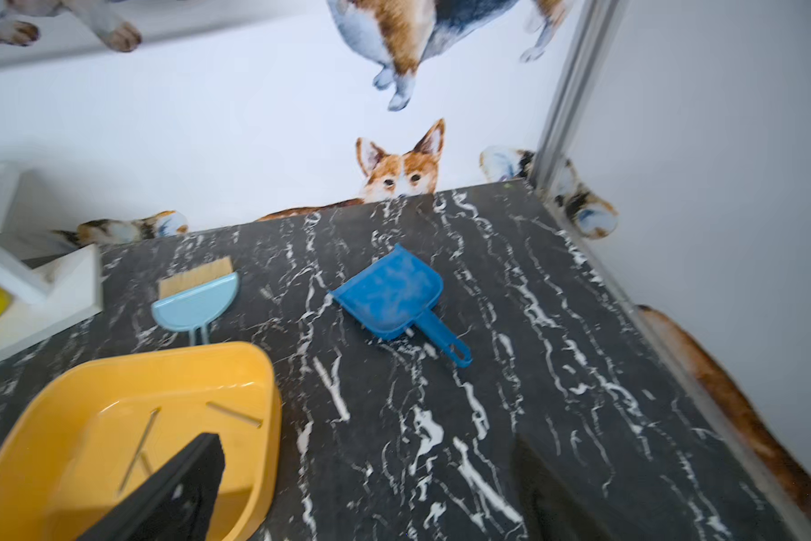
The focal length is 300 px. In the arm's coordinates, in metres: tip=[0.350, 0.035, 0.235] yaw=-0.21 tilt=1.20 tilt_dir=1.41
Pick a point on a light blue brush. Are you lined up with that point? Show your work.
Light blue brush: pixel (196, 294)
Going straight down, the gripper lands at: (397, 523)
Gap right in the image: about -0.282 m
Gap up in the image: about 0.250 m
Image right, in the arm's axes = (cos(yaw), sin(yaw)) = (cos(-0.21), sin(-0.21)) = (0.978, -0.208)
Image up, in the arm's axes = (-sin(yaw), cos(yaw)) = (0.208, 0.978)
Move = gap right * image right + gap up * image up = -0.282 * (0.978, -0.208) + 0.250 * (0.208, 0.978) = (-0.224, 0.303) m
New position = tip + move = (0.350, 0.035) + (-0.224, 0.303) = (0.126, 0.338) m
Length of the move = sqrt((-0.224)^2 + 0.303^2) = 0.377 m
Lined up (within 0.02 m)? 0.377 >= 0.02, so no
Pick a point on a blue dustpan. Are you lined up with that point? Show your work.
Blue dustpan: pixel (392, 294)
Going straight down, the gripper lands at: (397, 523)
Gap right in the image: about 0.006 m
Gap up in the image: about 0.227 m
Image right, in the arm's axes = (cos(yaw), sin(yaw)) = (cos(-0.21), sin(-0.21)) = (0.978, -0.208)
Image up, in the arm's axes = (-sin(yaw), cos(yaw)) = (0.208, 0.978)
Move = gap right * image right + gap up * image up = 0.006 * (0.978, -0.208) + 0.227 * (0.208, 0.978) = (0.053, 0.221) m
New position = tip + move = (0.350, 0.035) + (0.053, 0.221) = (0.403, 0.256) m
Length of the move = sqrt(0.053^2 + 0.221^2) = 0.227 m
Lined up (within 0.02 m)? 0.227 >= 0.02, so no
